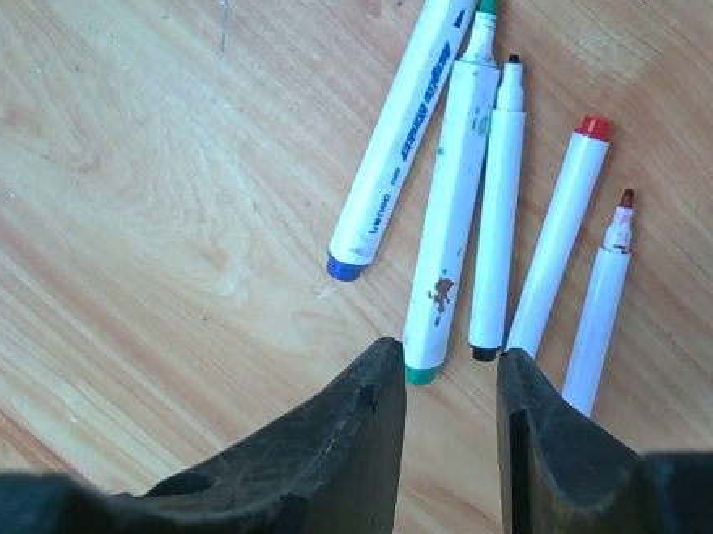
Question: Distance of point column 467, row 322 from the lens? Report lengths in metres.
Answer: 0.204 metres

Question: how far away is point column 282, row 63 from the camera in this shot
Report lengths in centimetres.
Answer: 20.3 centimetres

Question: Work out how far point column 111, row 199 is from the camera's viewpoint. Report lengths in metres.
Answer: 0.233 metres

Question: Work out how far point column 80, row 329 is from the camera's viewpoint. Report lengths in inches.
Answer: 9.8 inches

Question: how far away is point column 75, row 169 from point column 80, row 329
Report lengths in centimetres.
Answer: 5.4 centimetres

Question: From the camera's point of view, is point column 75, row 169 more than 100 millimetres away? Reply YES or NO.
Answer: YES

